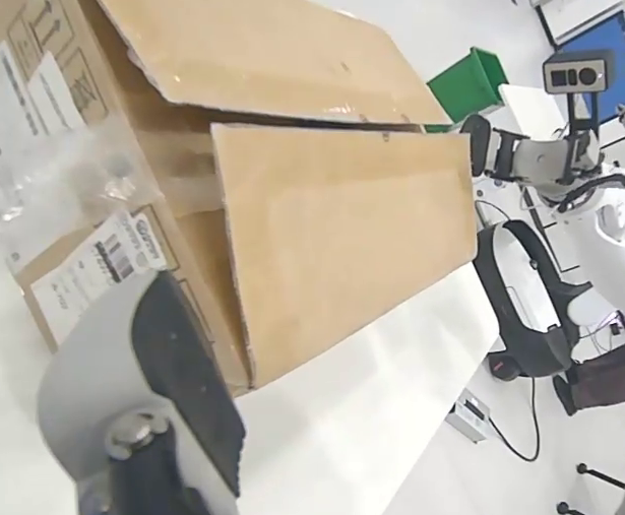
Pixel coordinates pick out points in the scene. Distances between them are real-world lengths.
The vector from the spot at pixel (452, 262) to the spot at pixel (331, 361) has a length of 17.4 centimetres.
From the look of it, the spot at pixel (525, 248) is 199.8 centimetres from the camera.
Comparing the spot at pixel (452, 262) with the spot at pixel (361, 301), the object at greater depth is the spot at pixel (452, 262).
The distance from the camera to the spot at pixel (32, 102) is 27.9 centimetres.
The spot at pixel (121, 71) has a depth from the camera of 24.5 centimetres.
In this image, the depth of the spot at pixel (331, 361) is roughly 51.0 centimetres.
